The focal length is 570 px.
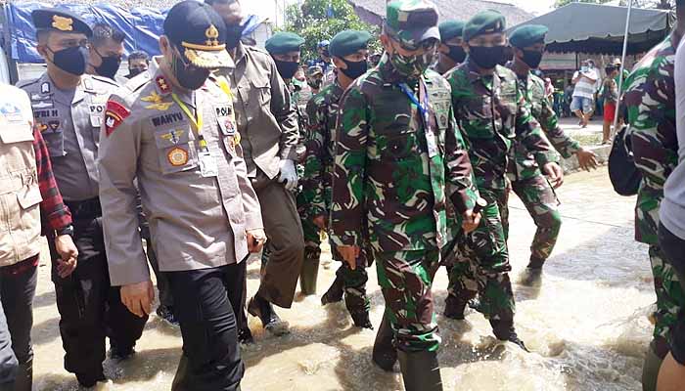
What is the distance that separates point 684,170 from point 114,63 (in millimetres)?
3734

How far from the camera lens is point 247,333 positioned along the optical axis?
3.81 m

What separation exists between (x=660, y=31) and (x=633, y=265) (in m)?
12.3

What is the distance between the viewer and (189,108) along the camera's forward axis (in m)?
2.40

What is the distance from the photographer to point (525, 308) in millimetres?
4316

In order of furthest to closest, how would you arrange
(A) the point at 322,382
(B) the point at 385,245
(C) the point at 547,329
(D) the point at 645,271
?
(D) the point at 645,271 → (C) the point at 547,329 → (A) the point at 322,382 → (B) the point at 385,245

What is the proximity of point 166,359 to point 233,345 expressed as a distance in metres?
1.56

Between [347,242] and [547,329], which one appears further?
[547,329]

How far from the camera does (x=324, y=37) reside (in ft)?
64.3

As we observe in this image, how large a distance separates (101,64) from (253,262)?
2.54m

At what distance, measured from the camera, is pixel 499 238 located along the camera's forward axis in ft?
11.4

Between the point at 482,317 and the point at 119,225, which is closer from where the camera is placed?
the point at 119,225

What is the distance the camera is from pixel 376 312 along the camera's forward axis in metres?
4.41

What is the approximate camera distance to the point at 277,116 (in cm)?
368

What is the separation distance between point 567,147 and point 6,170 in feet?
11.9

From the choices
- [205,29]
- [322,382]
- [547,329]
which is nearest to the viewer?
[205,29]

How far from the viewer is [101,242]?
10.3 ft

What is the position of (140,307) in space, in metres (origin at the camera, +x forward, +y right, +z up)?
(2.35, -0.83, -0.46)

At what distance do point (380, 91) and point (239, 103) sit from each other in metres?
1.03

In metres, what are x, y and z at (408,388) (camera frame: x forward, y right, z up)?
(2.68, 0.31, -0.90)

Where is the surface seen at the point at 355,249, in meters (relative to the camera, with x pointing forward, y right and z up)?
(2.76, 0.06, -0.26)

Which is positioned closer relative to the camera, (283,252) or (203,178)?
(203,178)

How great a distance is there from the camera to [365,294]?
3.95 meters
